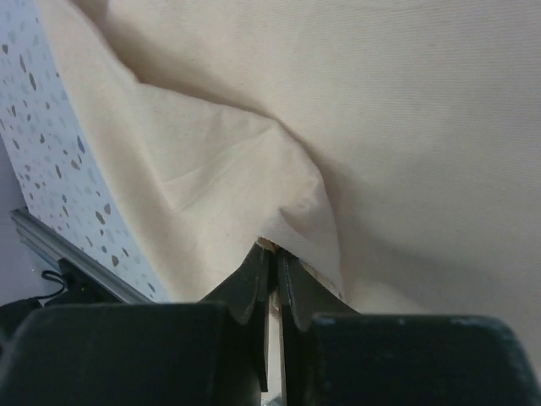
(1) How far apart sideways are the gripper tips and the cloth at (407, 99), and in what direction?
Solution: right 4.2 centimeters
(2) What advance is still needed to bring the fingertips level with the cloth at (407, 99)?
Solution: 1.0 centimeters
